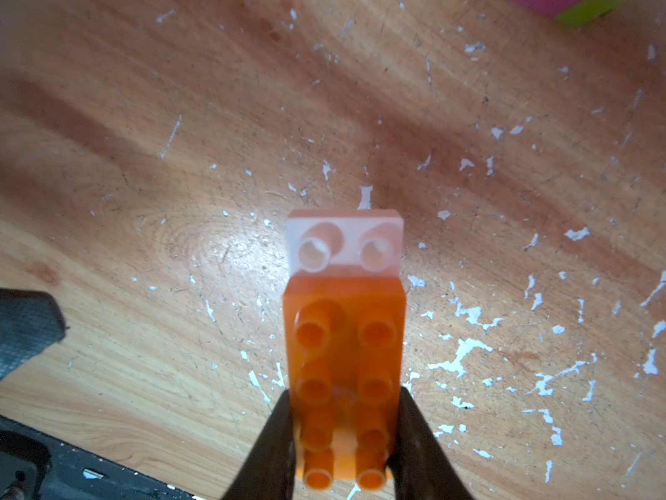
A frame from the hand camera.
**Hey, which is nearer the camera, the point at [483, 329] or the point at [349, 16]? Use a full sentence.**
In the comparison between the point at [483, 329] and the point at [349, 16], the closer to the camera is the point at [349, 16].

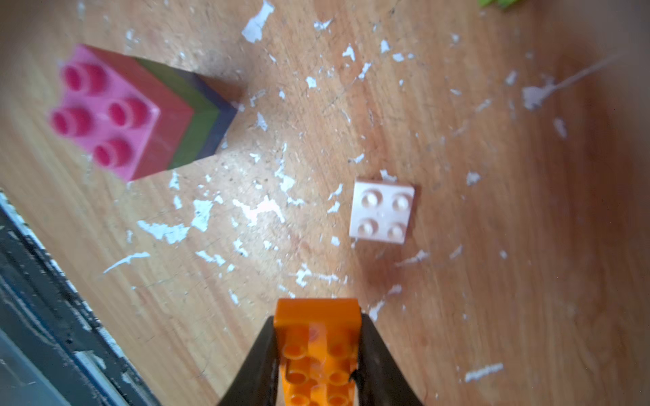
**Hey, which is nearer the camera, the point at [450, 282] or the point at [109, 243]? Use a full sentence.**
In the comparison between the point at [450, 282] and the point at [109, 243], the closer to the camera is the point at [450, 282].

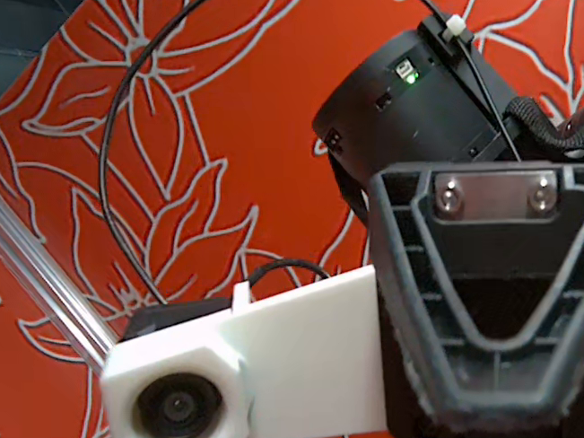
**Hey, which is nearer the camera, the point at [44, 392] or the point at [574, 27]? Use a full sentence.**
In the comparison between the point at [44, 392] and the point at [574, 27], the closer to the camera is the point at [574, 27].

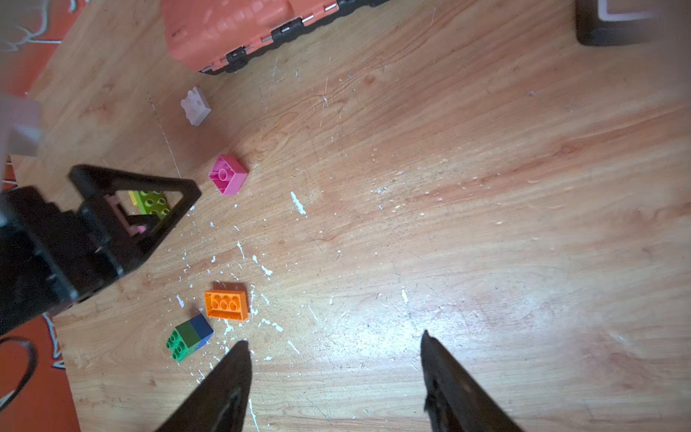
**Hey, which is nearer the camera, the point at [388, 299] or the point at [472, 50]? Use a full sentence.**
In the comparison between the point at [388, 299] and the point at [472, 50], the closer to the camera is the point at [472, 50].

